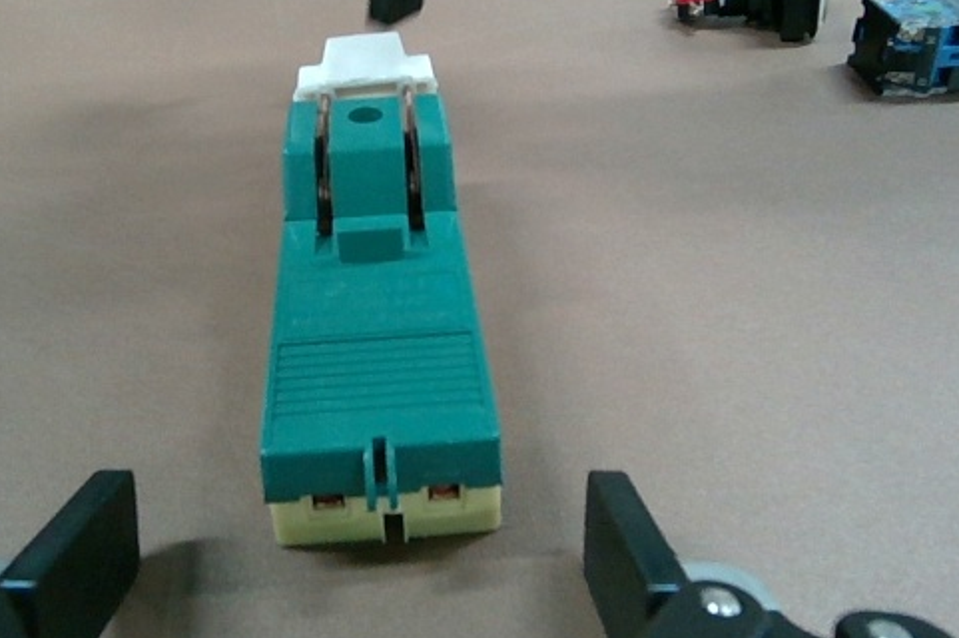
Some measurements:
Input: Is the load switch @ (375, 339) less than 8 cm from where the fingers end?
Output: Yep.
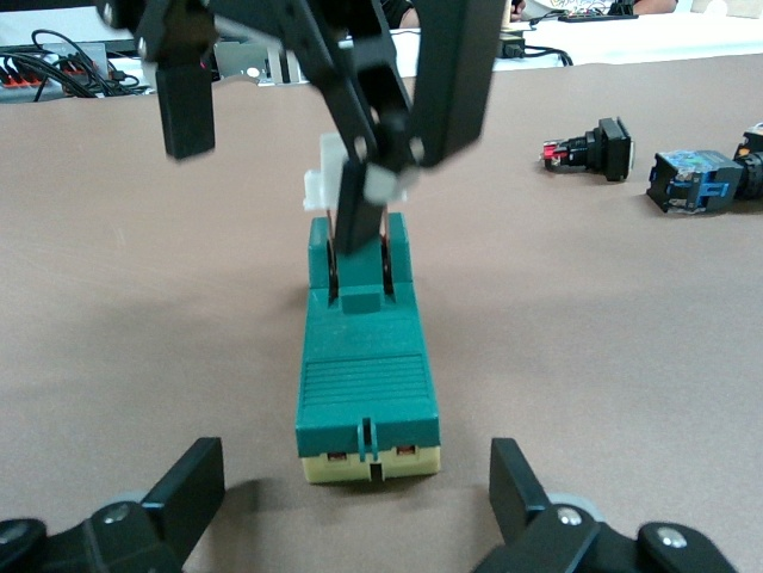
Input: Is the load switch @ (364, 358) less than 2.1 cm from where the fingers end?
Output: Nope.
